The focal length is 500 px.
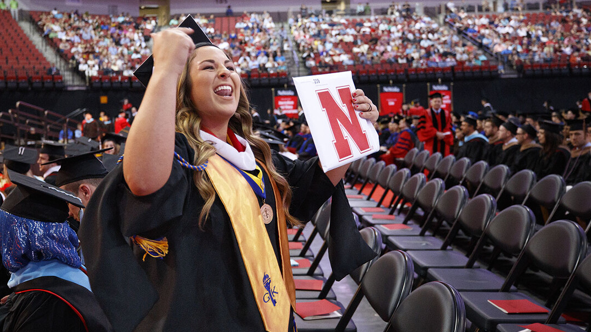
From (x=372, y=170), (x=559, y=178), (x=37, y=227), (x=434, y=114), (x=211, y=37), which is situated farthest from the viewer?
(x=211, y=37)

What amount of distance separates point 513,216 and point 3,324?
2882 mm

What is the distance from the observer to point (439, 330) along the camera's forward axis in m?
1.72

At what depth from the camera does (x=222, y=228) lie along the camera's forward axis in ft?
4.17

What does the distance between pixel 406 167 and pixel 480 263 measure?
4.03 m

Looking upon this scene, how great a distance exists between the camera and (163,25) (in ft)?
89.5

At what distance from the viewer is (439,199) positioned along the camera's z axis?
430cm

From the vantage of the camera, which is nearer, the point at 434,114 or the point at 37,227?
the point at 37,227

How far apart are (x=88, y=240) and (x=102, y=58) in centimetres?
2087

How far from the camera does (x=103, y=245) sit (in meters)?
1.07

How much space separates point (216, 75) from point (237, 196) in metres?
0.36

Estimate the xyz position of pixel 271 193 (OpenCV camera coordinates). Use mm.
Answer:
(-70, 82, 1467)

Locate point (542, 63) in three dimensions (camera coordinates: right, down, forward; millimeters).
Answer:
(9664, -4012, 19434)

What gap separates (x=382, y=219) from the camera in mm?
5323

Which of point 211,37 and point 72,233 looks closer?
point 72,233

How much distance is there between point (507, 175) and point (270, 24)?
21573 millimetres

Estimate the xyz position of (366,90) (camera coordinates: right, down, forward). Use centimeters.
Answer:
(254, -272, 1790)

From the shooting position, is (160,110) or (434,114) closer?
(160,110)

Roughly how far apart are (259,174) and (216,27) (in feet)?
83.1

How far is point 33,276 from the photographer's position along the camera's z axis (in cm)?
184

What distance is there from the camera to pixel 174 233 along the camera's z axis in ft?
3.95

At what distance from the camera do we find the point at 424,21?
24690mm

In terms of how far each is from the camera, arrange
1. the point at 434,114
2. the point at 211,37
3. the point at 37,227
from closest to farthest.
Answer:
the point at 37,227 < the point at 434,114 < the point at 211,37
